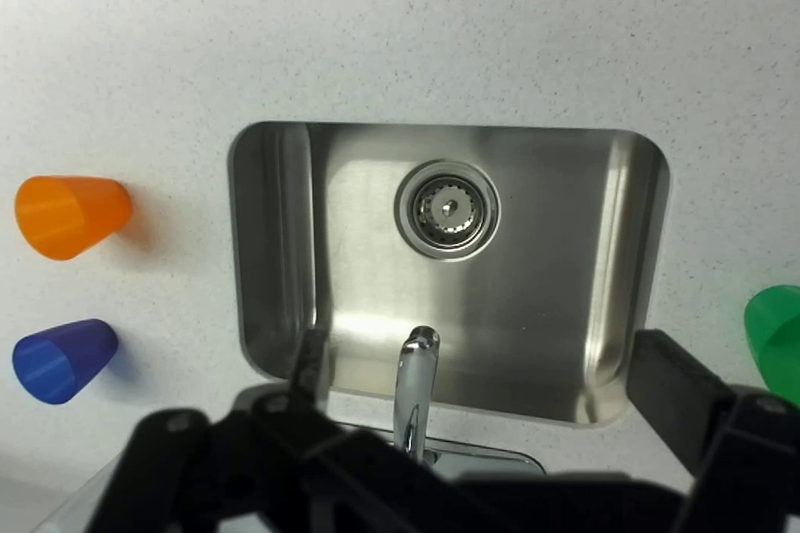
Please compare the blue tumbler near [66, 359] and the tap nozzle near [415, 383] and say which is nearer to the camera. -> tap nozzle
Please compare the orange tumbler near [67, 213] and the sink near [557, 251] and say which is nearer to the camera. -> orange tumbler
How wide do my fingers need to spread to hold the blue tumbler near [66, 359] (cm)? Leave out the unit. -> 6.9
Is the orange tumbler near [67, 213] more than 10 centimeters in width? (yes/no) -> No
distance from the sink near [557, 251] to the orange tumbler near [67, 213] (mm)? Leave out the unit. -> 492
